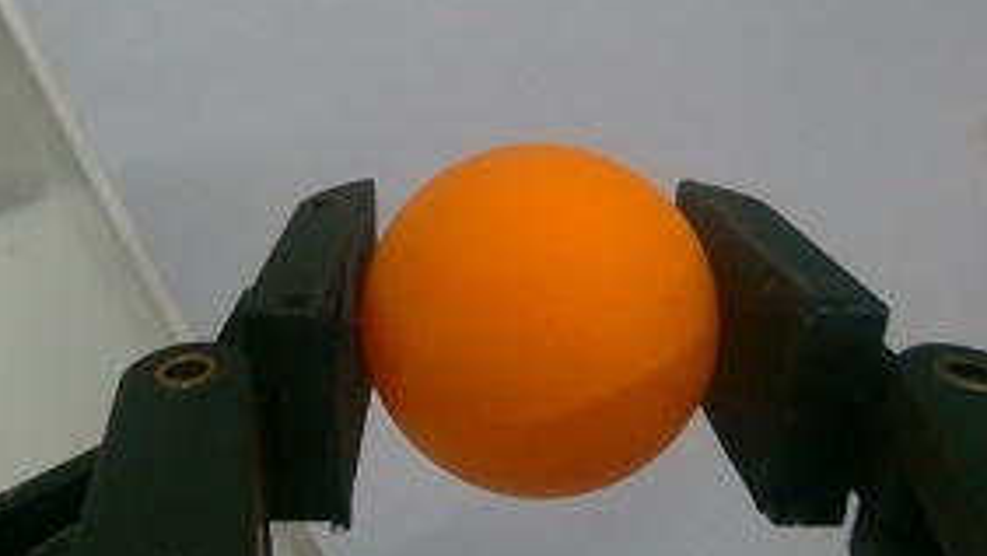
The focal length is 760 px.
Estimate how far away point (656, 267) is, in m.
0.085
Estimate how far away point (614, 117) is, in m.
0.289
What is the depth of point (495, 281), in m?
0.082
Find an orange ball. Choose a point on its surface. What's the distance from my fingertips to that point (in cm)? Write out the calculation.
Where the fingertips would meet: pixel (515, 248), depth ≈ 11.2 cm
Orange ball: pixel (537, 309), depth ≈ 8.1 cm
Ahead = object depth - fingertip depth = 8.1 - 11.2 = -3.1 cm
Right of the fingertips ≈ 0.0 cm
Down from the fingertips ≈ 0.6 cm
Straight-line distance = sqrt(ahead^2 + right^2 + down^2) = sqrt((-3.1)^2 + 0.0^2 + 0.6^2) = 3.2 cm
